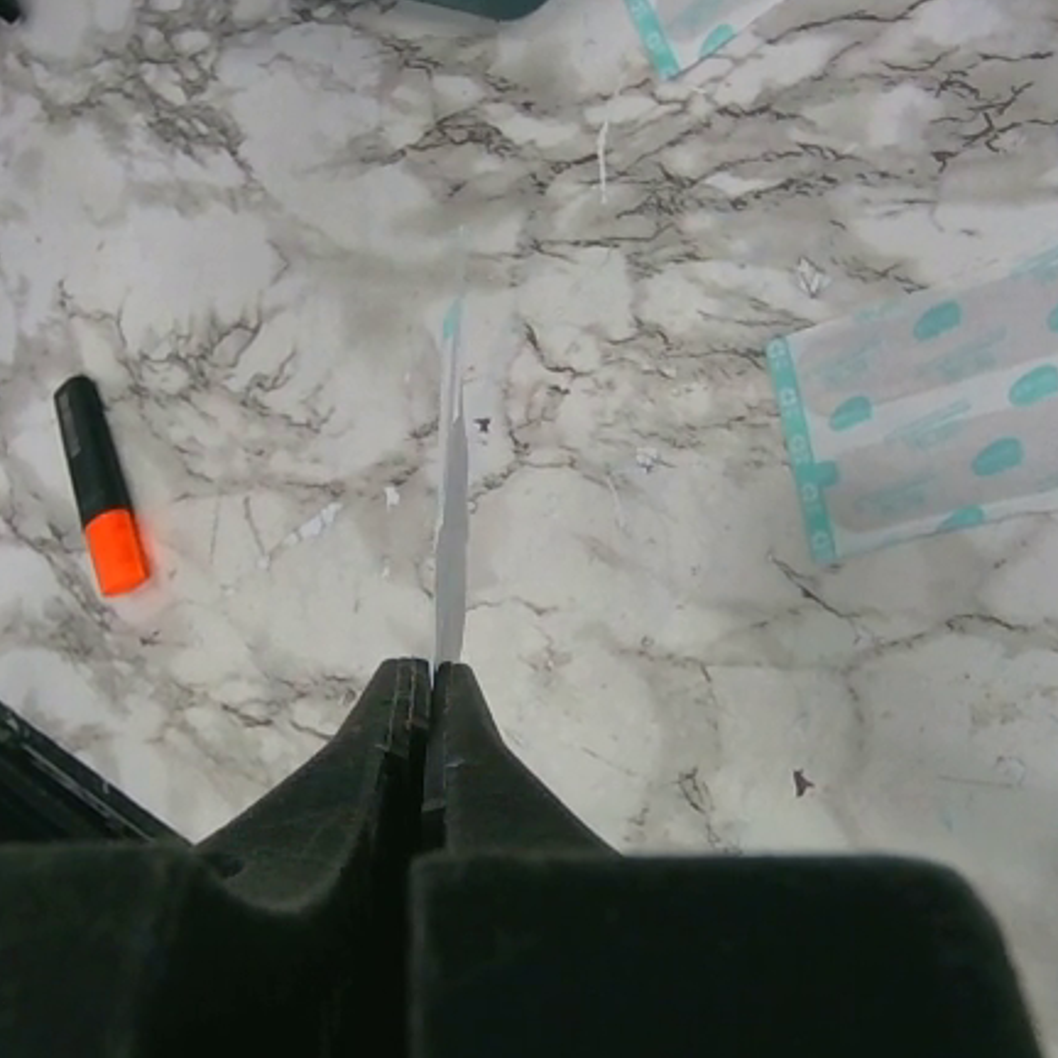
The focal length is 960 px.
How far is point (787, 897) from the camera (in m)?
0.032
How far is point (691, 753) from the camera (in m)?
0.289
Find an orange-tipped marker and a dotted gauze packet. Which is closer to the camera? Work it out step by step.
Orange-tipped marker: pixel (101, 491), depth ≈ 43.2 cm
Dotted gauze packet: pixel (939, 412), depth ≈ 25.0 cm
Depths: 25.0 < 43.2
Answer: dotted gauze packet
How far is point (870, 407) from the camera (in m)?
0.259
